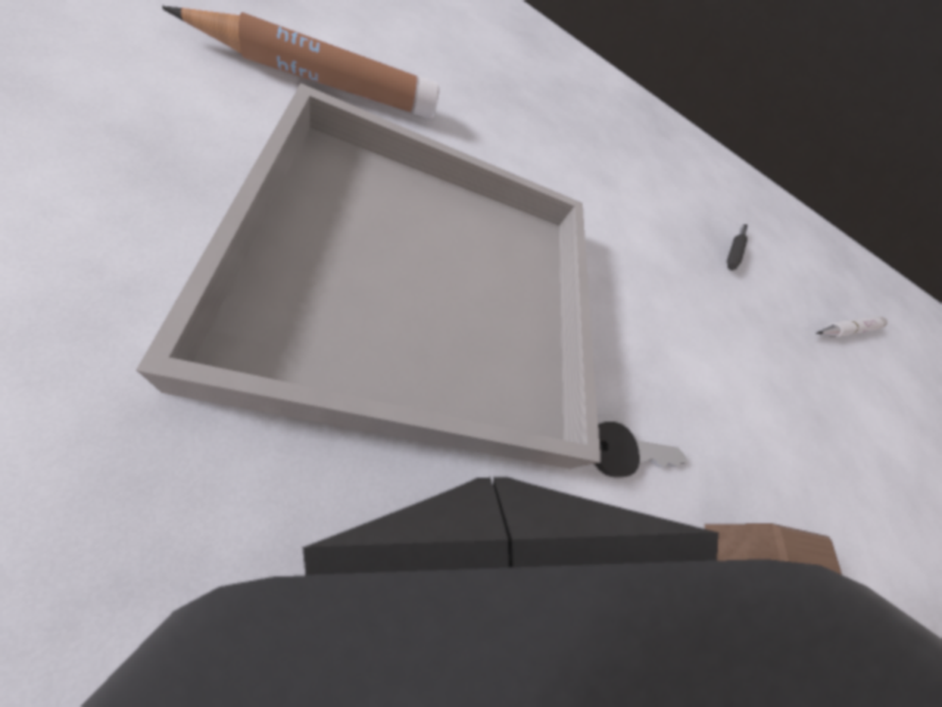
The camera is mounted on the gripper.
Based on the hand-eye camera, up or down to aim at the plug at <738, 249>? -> up
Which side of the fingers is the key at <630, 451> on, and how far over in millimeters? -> 50 right
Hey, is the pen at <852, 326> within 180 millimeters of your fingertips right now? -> no
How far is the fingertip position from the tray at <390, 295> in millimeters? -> 70
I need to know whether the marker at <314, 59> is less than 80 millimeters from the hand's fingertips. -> no
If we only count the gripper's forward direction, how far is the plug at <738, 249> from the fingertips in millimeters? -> 121
